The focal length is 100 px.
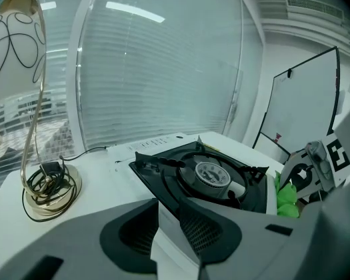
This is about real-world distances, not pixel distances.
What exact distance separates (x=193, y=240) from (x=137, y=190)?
0.295ft

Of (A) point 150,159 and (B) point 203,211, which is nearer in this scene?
(B) point 203,211

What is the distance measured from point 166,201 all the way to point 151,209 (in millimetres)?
38

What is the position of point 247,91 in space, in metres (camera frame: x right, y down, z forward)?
(1.145, -0.788, 1.371)

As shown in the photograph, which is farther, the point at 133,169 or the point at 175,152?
the point at 175,152

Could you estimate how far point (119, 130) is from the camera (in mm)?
381

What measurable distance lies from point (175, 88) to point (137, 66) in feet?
0.660

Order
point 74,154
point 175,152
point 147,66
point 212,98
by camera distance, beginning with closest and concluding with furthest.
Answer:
point 175,152, point 74,154, point 147,66, point 212,98

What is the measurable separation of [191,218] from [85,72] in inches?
17.69

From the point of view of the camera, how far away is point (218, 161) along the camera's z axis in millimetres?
219

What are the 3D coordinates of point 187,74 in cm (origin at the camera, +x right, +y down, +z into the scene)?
(7.0, -34.1, 48.0)

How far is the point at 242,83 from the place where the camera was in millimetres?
1229

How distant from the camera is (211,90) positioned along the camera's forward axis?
2.106ft

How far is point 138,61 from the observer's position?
12.57 inches

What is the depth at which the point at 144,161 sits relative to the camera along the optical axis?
0.511ft

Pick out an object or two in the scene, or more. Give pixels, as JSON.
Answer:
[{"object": "whiteboard", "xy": [302, 104]}]

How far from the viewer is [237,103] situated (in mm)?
1415

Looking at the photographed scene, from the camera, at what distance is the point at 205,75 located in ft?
1.834
